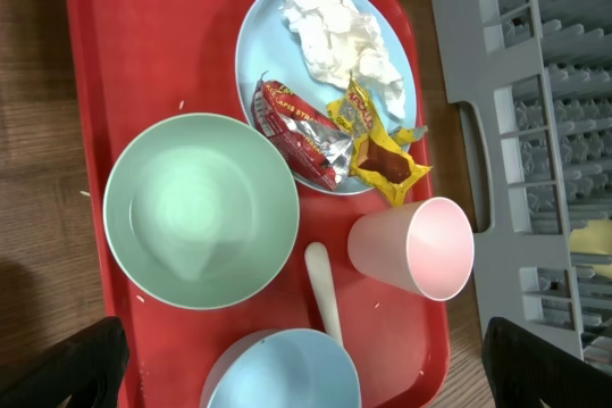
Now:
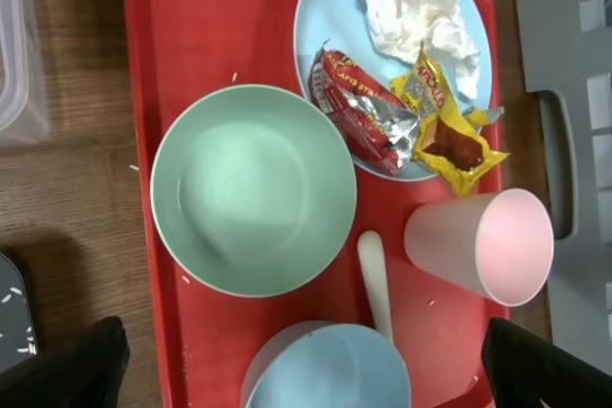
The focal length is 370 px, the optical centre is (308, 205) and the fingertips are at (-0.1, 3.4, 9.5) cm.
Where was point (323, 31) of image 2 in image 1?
[262, 61]
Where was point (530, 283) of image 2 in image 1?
[457, 279]
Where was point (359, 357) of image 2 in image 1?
[311, 360]
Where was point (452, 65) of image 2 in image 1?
[381, 89]
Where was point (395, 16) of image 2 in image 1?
[327, 47]
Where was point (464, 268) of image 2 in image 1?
[400, 270]
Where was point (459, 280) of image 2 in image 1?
[396, 281]
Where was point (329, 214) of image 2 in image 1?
[276, 228]
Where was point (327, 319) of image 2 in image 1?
[280, 327]
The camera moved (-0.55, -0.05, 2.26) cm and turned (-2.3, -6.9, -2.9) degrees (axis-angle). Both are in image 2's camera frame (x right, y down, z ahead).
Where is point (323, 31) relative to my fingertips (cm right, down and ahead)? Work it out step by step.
Match in image 1: (262, 61)
Lens distortion: small
With the camera's turn undone = (262, 61) rotated by (2.3, 6.9, 2.9) degrees = (314, 44)
Shift in y = 44 - 31 = 13 px
Pixels from centre = 44 - 205 = -161 px
Depth = (focal length * move down - pixels from centre * move ahead) / shift = (370 * (-0.05) - (-161) * 2.26) / 13 = (-18.5 - (-363.86)) / 13 = 345.36 / 13 = 26.6 cm
Right of the camera ~ 1.0 cm
Down from the camera ~ -12.7 cm
Offset = (right, down, depth) - fingertips = (1.0, -12.7, 26.6) - (-0.1, 3.4, 9.5) = (1.1, -16.1, 17.1) cm
Would closing now pinch that exact spot? no
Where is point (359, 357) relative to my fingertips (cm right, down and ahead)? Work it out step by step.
Match in image 1: (311, 360)
Lens distortion: small
With the camera's turn undone = (311, 360) rotated by (2.3, 6.9, 2.9) degrees = (348, 345)
Shift in y = 345 - 357 = -12 px
Pixels from centre = 345 - 205 = 140 px
Depth = (focal length * move down - pixels from centre * move ahead) / shift = (370 * (-0.05) - 140 * 2.26) / (-12) = (-18.5 - 316.4) / (-12) = -334.9 / (-12) = 27.9 cm
Right of the camera = (x - centre x) * depth / focal length = (359 - 308) * 27.9 / 370 = 3.8 cm
Down from the camera = (y - centre y) * depth / focal length = (357 - 205) * 27.9 / 370 = 11.5 cm
Offset = (right, down, depth) - fingertips = (3.8, 11.5, 27.9) - (-0.1, 3.4, 9.5) = (3.9, 8.1, 18.4) cm
Would closing now pinch that exact spot? no
